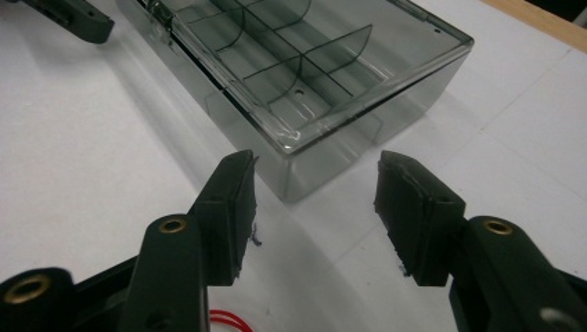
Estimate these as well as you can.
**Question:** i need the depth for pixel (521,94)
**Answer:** Approximately 20.8 cm

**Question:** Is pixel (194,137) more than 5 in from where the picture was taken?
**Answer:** Yes

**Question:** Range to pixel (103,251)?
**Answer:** Approximately 12.4 cm

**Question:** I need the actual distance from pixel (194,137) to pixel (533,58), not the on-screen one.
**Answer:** Approximately 26.2 cm

